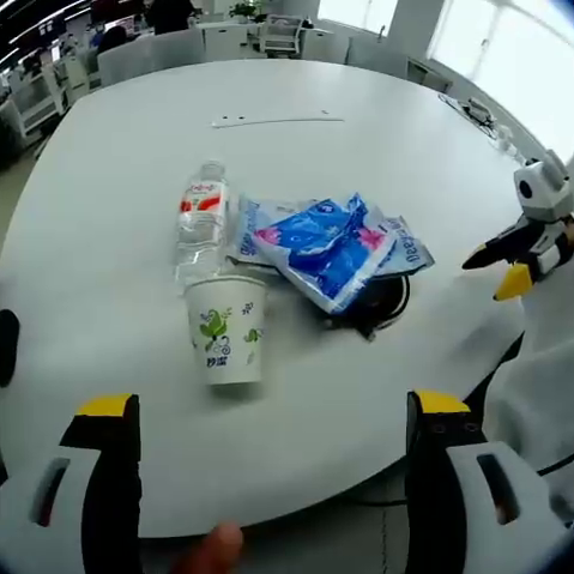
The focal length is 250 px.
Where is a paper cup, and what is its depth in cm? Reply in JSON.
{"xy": [224, 304], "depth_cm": 18.9}
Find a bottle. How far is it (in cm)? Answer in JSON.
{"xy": [200, 246], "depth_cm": 22.6}
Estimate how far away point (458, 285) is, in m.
0.295
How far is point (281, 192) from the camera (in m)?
0.332
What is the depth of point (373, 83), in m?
0.697
